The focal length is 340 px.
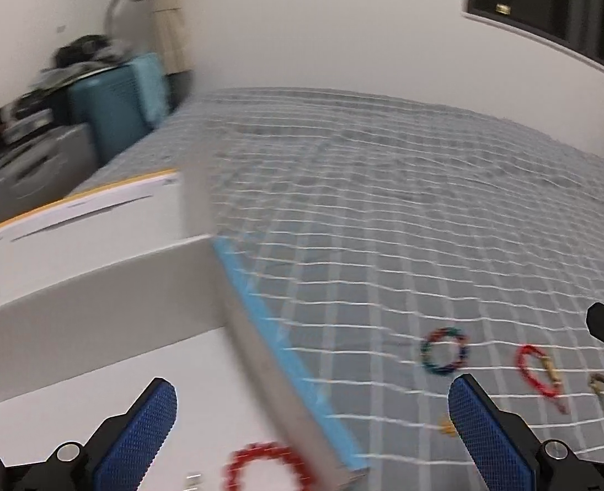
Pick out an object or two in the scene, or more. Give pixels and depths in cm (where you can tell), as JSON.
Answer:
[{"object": "red beaded bracelet", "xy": [267, 485]}, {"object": "white cardboard box", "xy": [105, 308], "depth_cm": 27.3}, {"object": "grey checked bed", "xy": [425, 214], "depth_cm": 60.4}]

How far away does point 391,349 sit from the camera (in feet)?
1.103

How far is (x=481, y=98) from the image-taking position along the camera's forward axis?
1003mm

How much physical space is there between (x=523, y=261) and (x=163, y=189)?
0.593 m

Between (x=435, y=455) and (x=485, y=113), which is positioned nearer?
(x=435, y=455)

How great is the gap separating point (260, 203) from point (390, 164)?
35.5cm

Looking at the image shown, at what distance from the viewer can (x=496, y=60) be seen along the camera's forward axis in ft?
2.990

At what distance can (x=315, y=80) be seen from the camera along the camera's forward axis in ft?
3.616

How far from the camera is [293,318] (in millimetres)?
374

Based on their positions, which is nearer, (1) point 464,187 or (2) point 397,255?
(2) point 397,255

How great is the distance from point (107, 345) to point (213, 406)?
0.416ft

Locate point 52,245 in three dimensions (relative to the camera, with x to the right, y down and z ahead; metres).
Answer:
(-0.375, -0.013, 0.410)

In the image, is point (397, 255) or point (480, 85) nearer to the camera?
point (397, 255)

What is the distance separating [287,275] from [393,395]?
20.8 cm

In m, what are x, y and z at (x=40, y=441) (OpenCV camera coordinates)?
(-0.268, 0.183, 0.220)

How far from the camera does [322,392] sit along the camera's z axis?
295mm

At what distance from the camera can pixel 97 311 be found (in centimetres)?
27.0

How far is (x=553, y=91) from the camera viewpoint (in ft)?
2.948
